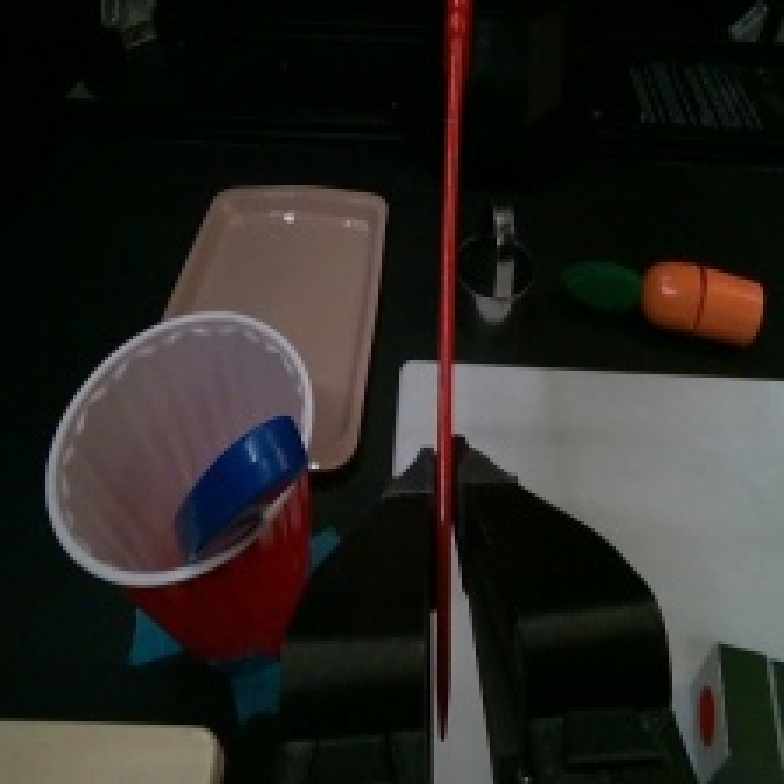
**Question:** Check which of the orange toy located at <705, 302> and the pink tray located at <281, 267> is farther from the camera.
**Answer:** The pink tray

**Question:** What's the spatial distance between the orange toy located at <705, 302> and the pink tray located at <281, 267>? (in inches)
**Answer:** 10.9 inches

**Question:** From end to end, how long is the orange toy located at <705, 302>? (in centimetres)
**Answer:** 12.0 centimetres

